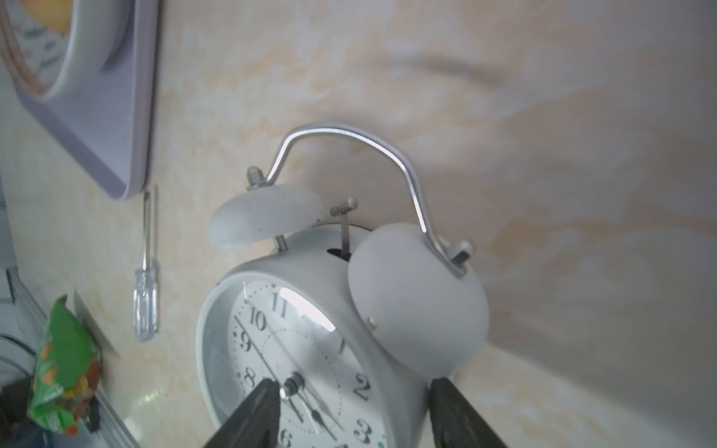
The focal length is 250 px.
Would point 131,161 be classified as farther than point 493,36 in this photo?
Yes

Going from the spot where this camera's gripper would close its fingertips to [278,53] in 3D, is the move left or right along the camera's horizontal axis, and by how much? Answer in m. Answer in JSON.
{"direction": "left", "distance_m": 0.041}

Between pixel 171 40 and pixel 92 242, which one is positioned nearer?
pixel 171 40

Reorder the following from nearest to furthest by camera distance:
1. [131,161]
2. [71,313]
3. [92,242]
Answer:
[131,161]
[92,242]
[71,313]

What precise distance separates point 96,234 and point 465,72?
401 mm

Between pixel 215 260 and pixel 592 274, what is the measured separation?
0.708 ft

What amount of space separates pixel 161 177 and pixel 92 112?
109 mm

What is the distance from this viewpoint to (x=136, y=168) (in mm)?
203

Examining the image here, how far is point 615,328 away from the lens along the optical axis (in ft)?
0.285

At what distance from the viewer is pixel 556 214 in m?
0.089

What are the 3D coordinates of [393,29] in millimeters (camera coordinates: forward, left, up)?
(104, -16, 80)

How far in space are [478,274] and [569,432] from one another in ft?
0.218

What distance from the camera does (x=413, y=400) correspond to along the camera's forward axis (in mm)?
76

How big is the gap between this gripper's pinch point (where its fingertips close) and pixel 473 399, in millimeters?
60

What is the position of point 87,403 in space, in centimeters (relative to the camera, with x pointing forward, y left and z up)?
(33.9, 36.3, -20.8)

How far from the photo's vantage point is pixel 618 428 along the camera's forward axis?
91 mm

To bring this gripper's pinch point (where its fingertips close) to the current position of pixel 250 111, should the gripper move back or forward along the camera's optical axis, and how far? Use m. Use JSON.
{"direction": "forward", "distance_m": 0.052}

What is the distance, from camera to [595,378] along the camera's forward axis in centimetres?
9.2

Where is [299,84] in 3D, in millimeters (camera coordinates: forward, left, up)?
(129, 29, 74)

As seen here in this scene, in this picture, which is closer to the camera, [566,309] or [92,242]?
[566,309]

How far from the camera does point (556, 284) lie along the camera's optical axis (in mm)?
93

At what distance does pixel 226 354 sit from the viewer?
109 mm

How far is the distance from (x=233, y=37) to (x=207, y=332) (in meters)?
0.149

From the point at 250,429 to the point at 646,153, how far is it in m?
0.138

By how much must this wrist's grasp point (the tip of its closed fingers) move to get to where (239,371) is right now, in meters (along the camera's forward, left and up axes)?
(0.014, 0.051, -0.003)

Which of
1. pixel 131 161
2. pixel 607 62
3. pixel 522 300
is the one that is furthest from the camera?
pixel 131 161

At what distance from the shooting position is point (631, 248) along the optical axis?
8.2 cm
